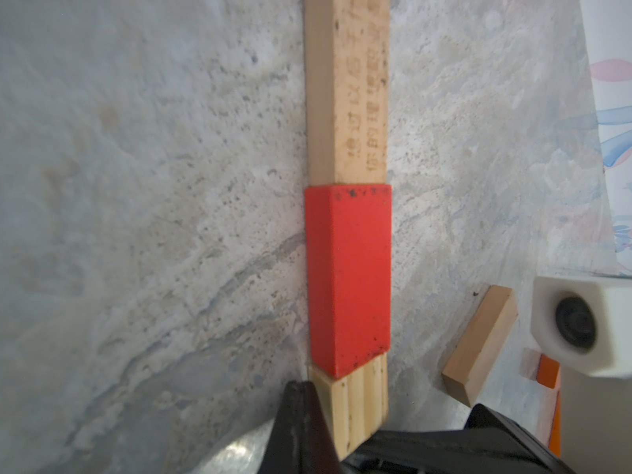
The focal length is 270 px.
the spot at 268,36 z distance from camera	0.078 metres
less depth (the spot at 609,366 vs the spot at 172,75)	the spot at 172,75
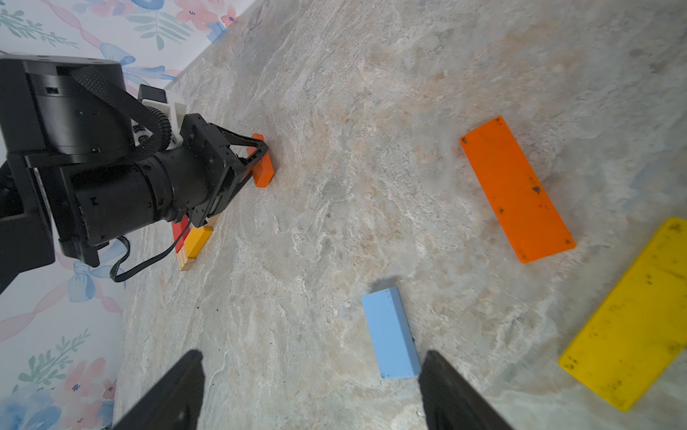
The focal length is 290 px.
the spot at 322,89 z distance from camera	0.323 metres
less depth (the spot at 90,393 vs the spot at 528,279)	the spot at 528,279
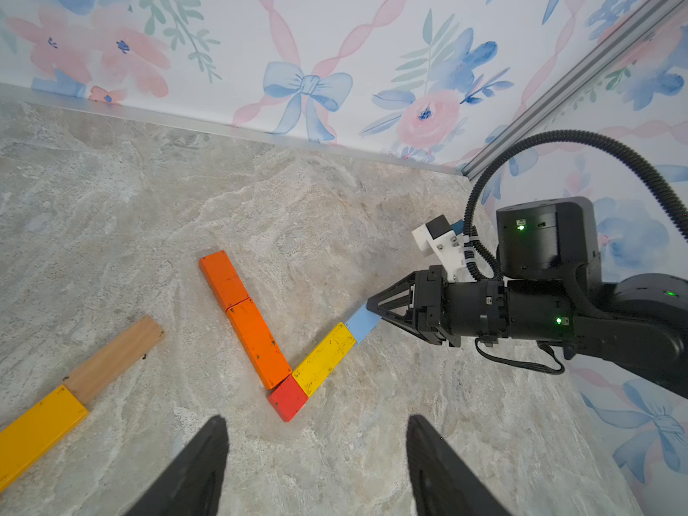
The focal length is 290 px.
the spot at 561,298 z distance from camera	0.265 metres
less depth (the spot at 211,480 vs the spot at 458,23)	the spot at 211,480
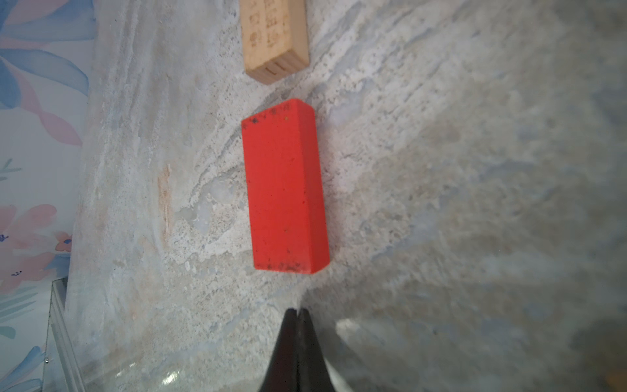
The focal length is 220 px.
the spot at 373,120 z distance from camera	0.081 metres
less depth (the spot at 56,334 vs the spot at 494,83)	the spot at 494,83
